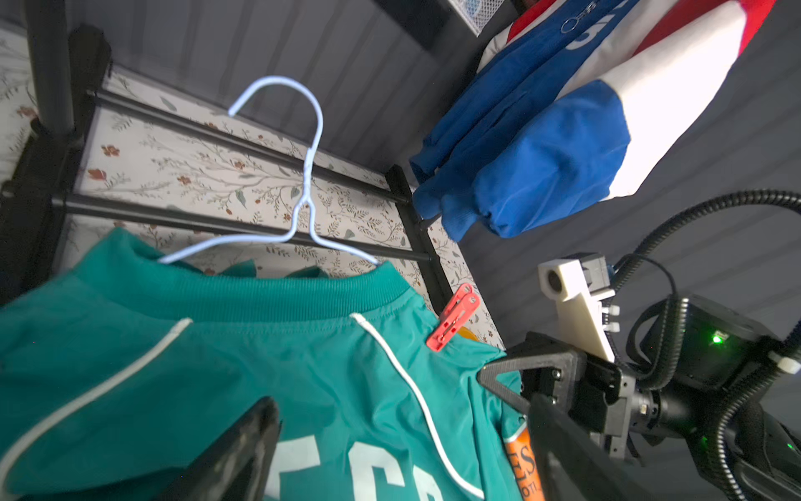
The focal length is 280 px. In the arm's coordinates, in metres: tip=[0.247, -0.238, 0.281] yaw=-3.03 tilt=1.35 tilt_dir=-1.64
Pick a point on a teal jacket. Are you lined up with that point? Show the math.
Teal jacket: pixel (260, 347)
Spot straight below the gripper: below the image
Offset right in the image ≈ -0.029 m
Offset up in the image ≈ 0.053 m
Image right, in the arm's axes = (cos(yaw), sin(yaw)) = (cos(-3.03), sin(-3.03)) = (-0.994, -0.111)
Image up, in the arm's axes = (-sin(yaw), cos(yaw)) = (0.111, -0.994)
Move = offset right × image right + offset up × image up = -0.029 × (-0.994, -0.111) + 0.053 × (0.111, -0.994) = (0.035, -0.049) m
Target = tip + move = (0.247, -0.238) + (0.035, -0.049) = (0.282, -0.287) m
Distance to move = √(0.035² + (-0.049)²) = 0.060 m
Lined up (within 0.02 m)? 0.060 ≥ 0.02, so no
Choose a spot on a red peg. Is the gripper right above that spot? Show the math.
Red peg: pixel (454, 317)
Spot straight below the gripper: below the image
Offset right in the image ≈ 0.092 m
Offset up in the image ≈ 0.096 m
Image right, in the arm's axes = (cos(yaw), sin(yaw)) = (cos(-3.03), sin(-3.03)) = (-0.994, -0.111)
Image up, in the arm's axes = (-sin(yaw), cos(yaw)) = (0.111, -0.994)
Move = offset right × image right + offset up × image up = 0.092 × (-0.994, -0.111) + 0.096 × (0.111, -0.994) = (-0.081, -0.106) m
Target = tip + move = (0.247, -0.238) + (-0.081, -0.106) = (0.166, -0.344) m
Distance to move = √((-0.081)² + (-0.106)²) = 0.133 m
Lined up (within 0.02 m)? 0.133 ≥ 0.02, so no
